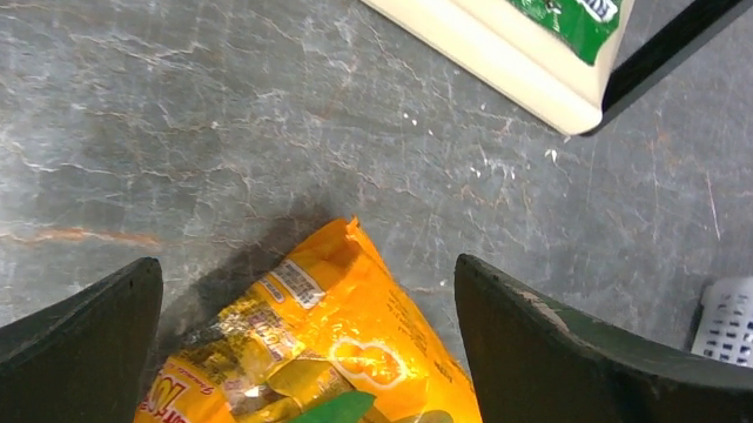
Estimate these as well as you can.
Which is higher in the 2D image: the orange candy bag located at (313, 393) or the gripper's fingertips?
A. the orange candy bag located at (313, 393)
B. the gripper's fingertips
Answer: B
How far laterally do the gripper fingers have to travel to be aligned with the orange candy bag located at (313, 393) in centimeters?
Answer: 0.2 centimetres to the right
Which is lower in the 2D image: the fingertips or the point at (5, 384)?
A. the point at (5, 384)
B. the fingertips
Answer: A
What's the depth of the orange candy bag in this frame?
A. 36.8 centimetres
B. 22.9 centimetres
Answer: B
